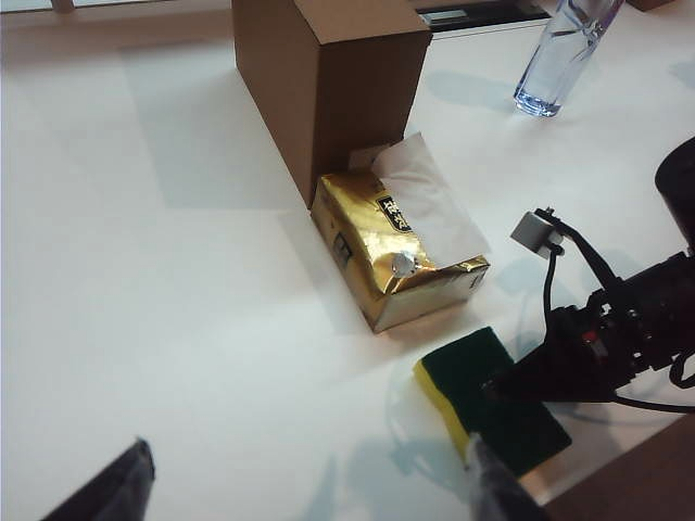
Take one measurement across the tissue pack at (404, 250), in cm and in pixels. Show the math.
Real span: about 13.7 cm
Edges: (362, 170), (436, 309)
Span in pixels = sqrt((436 - 362)^2 + (309 - 170)^2) = 157 px
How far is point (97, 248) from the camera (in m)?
0.415
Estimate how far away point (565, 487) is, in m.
0.362
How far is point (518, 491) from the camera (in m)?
0.083
